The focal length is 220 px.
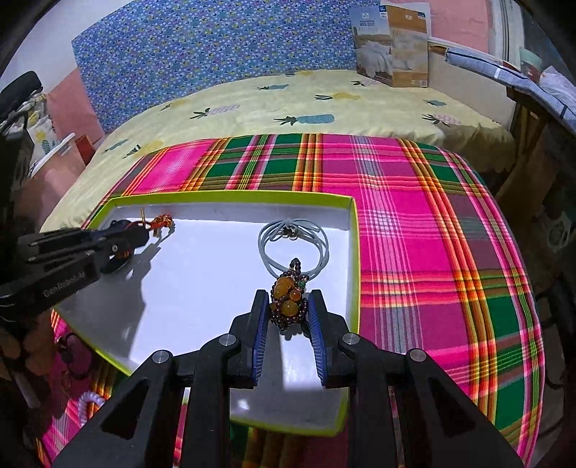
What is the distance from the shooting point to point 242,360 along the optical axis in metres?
0.07

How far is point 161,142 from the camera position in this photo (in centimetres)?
58.8

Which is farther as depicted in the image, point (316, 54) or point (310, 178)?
point (316, 54)

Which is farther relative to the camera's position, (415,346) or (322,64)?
(322,64)

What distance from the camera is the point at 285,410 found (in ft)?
0.32

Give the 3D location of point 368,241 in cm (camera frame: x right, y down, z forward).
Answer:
(6.5, -0.1, 16.9)

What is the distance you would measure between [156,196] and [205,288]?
0.12 metres

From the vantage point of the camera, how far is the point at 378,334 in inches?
4.80

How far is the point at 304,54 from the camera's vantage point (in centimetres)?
98.8

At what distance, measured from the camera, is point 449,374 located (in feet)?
0.31

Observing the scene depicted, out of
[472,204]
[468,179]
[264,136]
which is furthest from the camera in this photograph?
[264,136]

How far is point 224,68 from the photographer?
3.138 ft

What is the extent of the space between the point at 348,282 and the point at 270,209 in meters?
0.08

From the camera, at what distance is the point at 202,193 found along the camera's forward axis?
7.16 inches

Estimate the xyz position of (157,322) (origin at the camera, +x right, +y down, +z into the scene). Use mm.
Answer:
(-96, 61, 138)

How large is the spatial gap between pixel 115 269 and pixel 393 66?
4.457 feet

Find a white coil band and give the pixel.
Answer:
(83, 407)

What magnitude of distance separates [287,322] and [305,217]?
0.282 feet
